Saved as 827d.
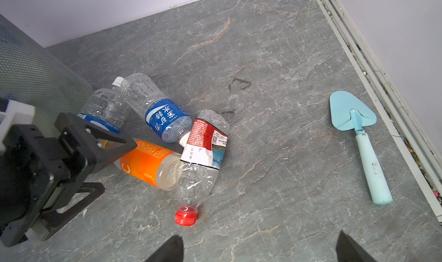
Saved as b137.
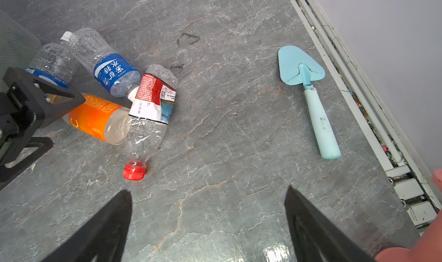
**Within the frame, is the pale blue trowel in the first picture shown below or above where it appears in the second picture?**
Below.

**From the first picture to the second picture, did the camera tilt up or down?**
Down.

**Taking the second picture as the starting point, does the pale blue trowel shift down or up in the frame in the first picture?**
Down.

